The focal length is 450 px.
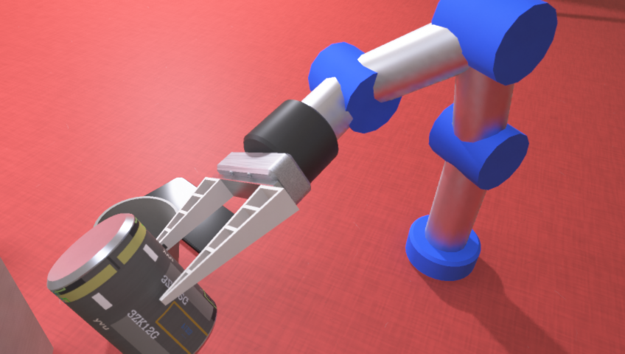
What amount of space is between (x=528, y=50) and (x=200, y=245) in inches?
16.55

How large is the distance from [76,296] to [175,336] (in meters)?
0.074

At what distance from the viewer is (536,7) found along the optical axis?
1.107 ft

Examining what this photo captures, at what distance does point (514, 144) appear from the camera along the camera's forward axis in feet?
1.450

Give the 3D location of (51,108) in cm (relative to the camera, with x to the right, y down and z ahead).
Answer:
(-46.9, -12.4, 81.6)

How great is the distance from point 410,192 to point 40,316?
499 mm

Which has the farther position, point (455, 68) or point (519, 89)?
point (519, 89)

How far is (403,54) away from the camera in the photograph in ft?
1.326

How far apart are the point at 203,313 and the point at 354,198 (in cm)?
35.4

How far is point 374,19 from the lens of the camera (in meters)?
1.236

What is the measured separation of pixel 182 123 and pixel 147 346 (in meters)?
0.529

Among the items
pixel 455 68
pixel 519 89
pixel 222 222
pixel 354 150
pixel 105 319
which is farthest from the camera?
pixel 519 89

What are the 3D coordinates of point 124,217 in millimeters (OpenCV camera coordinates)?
(-137, 30, 333)

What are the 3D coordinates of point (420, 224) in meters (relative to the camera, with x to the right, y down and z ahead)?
(0.138, 0.061, 0.580)

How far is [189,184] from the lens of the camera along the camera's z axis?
0.659m

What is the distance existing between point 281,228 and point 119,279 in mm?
317

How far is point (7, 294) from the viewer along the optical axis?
38.1cm

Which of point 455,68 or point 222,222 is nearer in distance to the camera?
point 455,68

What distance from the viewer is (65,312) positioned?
19.61 inches

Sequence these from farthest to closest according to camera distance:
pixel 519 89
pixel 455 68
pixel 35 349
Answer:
pixel 519 89
pixel 35 349
pixel 455 68

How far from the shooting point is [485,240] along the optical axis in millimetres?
613

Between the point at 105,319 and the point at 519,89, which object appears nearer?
the point at 105,319

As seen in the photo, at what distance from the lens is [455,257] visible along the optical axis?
0.541 meters
